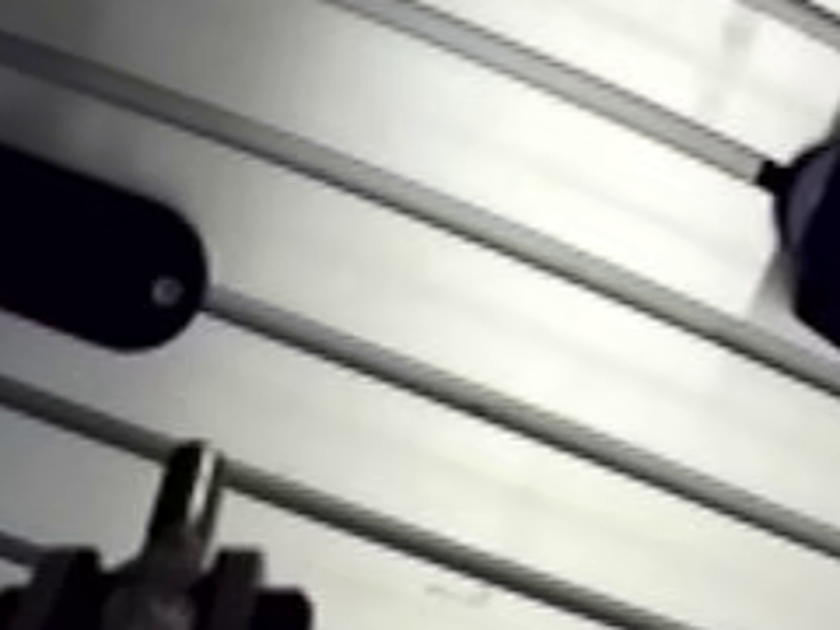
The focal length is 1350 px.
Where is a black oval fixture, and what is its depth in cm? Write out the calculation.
Location: (5, 225)
Opposite edges: (13, 310), (65, 168)
Size in the image = sqrt((65 - 13)^2 + (310 - 168)^2) = 151 px
True size: about 4.4 cm
Distance from the camera = focal length * true size / size in the image = 1350 * 4.4 / 151 = 39.3 cm
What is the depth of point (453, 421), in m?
0.414
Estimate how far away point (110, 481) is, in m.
0.415
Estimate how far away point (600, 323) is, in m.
0.406
